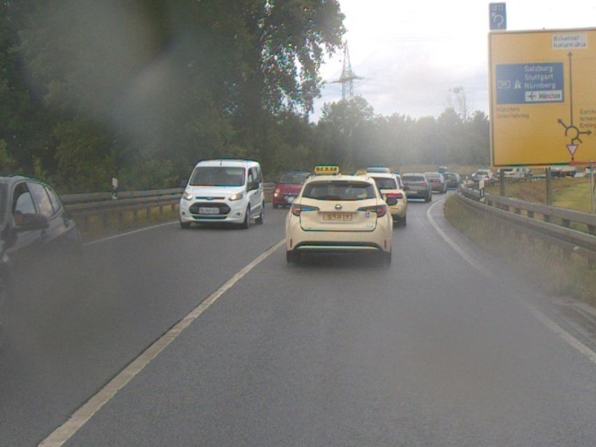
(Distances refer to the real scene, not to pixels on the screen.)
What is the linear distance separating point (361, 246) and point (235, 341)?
7.82 metres

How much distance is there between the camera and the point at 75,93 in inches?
2754

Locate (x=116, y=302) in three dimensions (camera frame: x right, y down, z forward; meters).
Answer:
(-2.08, 0.86, 13.18)

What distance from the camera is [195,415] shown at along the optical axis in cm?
727

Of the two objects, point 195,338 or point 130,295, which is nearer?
point 195,338

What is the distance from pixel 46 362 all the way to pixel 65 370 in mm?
576

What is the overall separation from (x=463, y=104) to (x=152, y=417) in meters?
32.3

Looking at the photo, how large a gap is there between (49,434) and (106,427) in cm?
44

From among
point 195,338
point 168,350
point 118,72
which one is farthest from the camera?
point 118,72

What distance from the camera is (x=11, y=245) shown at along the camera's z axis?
9.60m

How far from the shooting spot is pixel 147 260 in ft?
62.4

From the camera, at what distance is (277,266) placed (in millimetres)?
18002

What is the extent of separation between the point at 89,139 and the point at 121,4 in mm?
7977

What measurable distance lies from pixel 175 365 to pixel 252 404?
1.62 m

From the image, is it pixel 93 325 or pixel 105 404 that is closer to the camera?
pixel 105 404

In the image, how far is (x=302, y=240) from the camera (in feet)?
58.4

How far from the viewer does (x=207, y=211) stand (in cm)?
3011

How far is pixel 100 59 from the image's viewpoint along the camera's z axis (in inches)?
2710

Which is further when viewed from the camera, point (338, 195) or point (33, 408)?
point (338, 195)

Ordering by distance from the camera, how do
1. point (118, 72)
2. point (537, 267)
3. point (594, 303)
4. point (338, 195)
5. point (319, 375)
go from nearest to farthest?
point (319, 375), point (594, 303), point (537, 267), point (338, 195), point (118, 72)

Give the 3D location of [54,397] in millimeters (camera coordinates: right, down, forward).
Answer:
(-1635, 1113, 7778)

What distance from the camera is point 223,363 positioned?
9.08 m

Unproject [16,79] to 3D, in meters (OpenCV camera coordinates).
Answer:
(-18.73, -9.14, 76.07)
